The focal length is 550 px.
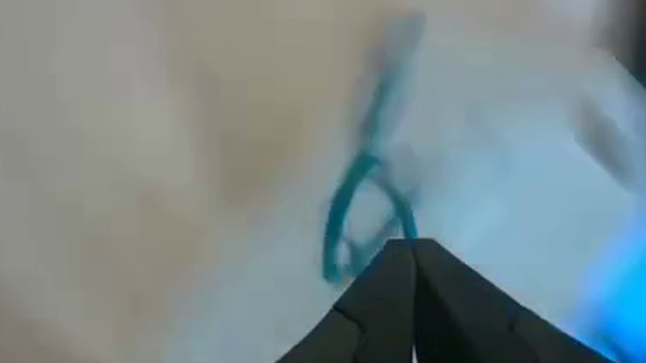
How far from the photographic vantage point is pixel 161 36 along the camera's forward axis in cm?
15.8

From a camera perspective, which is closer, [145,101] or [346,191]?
[145,101]

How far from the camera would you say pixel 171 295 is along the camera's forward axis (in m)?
0.21

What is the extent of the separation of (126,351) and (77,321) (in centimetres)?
2.6

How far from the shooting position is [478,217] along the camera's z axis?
0.30m

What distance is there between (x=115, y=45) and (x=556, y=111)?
23.5 cm

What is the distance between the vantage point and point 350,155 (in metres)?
0.22

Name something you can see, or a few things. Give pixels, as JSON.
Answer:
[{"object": "teal band", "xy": [365, 196]}]

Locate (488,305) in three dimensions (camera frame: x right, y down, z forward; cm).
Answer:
(2.3, 1.7, 7.6)

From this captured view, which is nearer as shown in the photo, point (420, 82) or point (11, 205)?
point (11, 205)

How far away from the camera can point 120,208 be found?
7.00 inches

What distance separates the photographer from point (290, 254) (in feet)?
0.76

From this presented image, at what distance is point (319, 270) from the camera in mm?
248

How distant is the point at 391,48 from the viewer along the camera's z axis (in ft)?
0.69

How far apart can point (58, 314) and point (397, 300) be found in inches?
5.68

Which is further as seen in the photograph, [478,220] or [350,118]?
[478,220]

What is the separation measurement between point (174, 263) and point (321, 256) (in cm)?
6.7

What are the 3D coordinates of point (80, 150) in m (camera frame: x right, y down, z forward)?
(-0.068, -0.009, 0.162)
